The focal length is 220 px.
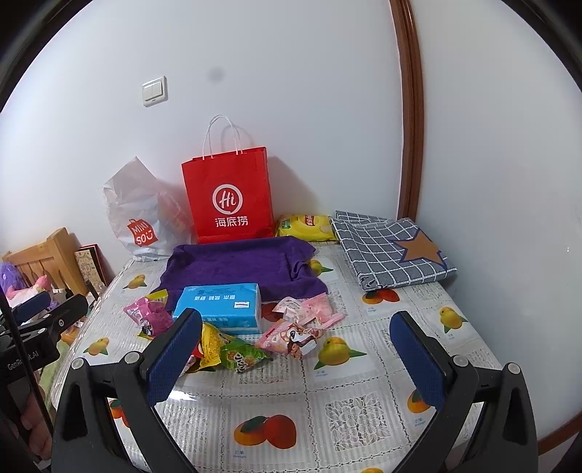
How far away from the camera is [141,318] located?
13.11 inches

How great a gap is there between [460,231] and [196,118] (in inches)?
31.75

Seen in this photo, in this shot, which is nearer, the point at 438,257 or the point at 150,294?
the point at 150,294

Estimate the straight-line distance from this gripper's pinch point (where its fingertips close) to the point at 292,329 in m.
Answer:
0.221

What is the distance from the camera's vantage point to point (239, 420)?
0.777ft

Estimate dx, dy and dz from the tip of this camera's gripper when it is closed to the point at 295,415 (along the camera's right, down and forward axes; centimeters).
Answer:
(-0.1, 19.3, 11.6)

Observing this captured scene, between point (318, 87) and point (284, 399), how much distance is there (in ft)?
2.432

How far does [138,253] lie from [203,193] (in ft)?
0.989

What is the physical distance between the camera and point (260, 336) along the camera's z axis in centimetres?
37.8

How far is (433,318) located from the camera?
1.212 feet

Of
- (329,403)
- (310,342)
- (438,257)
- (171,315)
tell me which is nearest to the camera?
(329,403)

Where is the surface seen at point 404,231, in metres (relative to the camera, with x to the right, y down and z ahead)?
(0.330, -0.047, 0.624)

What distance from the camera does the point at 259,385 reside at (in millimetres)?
285

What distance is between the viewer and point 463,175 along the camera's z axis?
1.389 ft

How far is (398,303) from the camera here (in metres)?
0.417

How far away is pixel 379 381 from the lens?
0.911 feet

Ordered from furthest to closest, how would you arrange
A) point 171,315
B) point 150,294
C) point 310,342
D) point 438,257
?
point 438,257 → point 171,315 → point 150,294 → point 310,342

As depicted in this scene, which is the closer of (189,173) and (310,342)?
(310,342)

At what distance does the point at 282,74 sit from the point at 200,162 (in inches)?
13.71

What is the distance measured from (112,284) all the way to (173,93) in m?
0.607

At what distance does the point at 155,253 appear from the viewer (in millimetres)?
597

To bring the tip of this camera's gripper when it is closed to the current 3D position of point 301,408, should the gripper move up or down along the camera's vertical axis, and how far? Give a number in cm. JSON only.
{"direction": "down", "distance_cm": 18.7}

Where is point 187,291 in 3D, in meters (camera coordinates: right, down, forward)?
(-0.210, 0.086, 0.396)

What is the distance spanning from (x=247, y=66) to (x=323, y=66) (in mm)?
220

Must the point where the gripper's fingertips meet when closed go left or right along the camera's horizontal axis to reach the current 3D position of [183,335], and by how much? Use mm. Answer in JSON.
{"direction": "left", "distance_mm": 51}

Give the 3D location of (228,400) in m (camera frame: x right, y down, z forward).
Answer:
(-0.098, 0.223, 0.262)

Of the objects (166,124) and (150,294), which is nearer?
(150,294)
